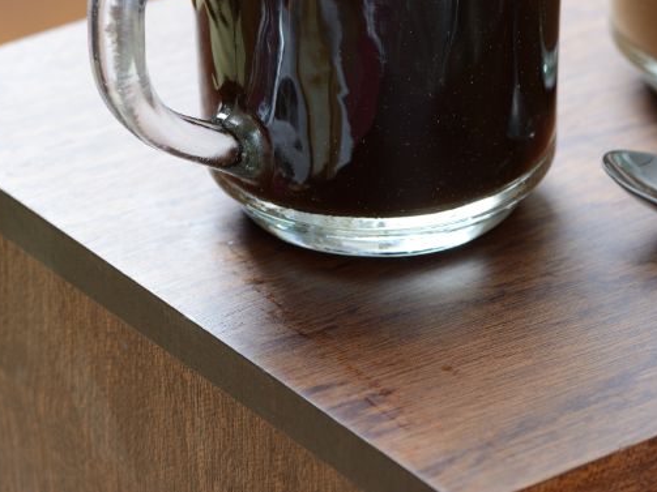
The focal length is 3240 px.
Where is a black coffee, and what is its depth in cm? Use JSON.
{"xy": [388, 56], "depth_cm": 64.2}
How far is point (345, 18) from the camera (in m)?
0.64
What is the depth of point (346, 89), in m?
0.64
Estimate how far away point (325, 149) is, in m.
0.65
